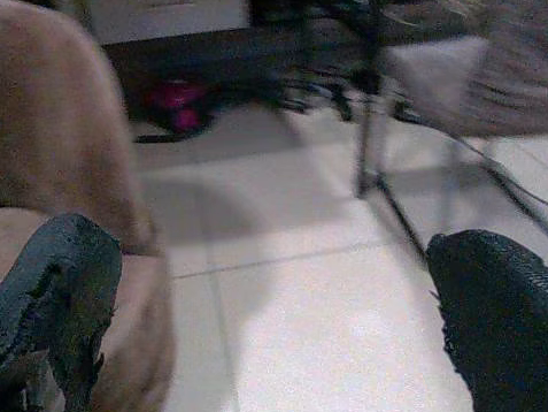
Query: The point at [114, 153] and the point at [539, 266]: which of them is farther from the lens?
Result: point at [114, 153]
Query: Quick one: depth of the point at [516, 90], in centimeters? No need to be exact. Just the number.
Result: 89
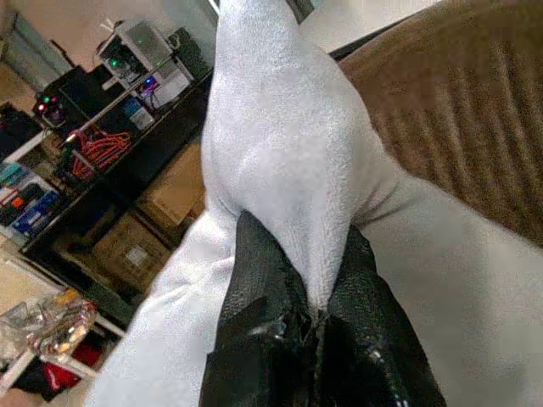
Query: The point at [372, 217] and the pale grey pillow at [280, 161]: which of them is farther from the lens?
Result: point at [372, 217]
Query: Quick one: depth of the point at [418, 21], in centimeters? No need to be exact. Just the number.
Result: 53
